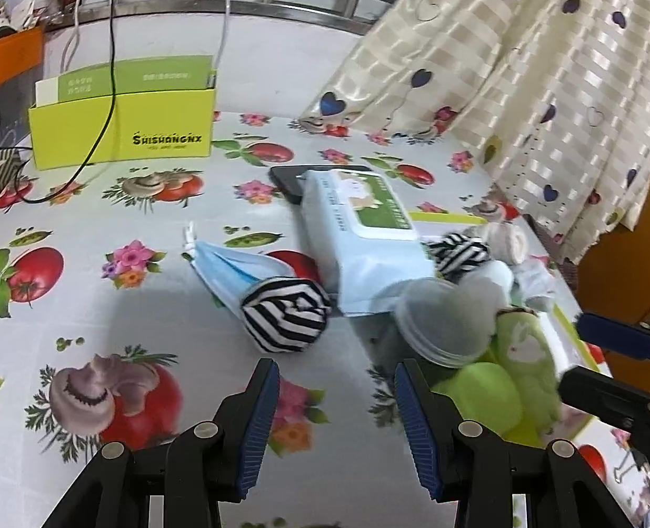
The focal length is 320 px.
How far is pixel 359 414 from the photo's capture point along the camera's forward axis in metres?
0.202

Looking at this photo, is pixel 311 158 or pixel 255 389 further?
pixel 311 158

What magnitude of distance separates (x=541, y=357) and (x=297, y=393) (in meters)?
0.207

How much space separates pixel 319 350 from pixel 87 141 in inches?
15.40

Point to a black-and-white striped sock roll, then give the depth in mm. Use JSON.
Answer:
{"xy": [283, 322], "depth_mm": 200}

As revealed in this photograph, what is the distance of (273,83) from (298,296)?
1.531ft

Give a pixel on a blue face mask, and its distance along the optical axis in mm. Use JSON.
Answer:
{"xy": [231, 269], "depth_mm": 232}

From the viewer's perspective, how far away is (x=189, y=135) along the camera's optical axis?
37.4 cm

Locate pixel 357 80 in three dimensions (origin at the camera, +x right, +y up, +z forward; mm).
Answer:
(56, 329, 512)

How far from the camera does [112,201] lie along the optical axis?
294 millimetres

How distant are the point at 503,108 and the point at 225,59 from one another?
57.9 cm

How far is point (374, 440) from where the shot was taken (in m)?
0.189

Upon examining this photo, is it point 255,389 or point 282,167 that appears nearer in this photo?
point 255,389

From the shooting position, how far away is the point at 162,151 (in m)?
0.375

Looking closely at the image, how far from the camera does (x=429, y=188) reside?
1.654 ft

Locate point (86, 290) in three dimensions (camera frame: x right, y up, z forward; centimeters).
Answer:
(-19.6, -1.8, 21.2)

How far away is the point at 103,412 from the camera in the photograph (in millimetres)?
153

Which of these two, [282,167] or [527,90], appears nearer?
[282,167]

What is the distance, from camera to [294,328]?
0.672ft
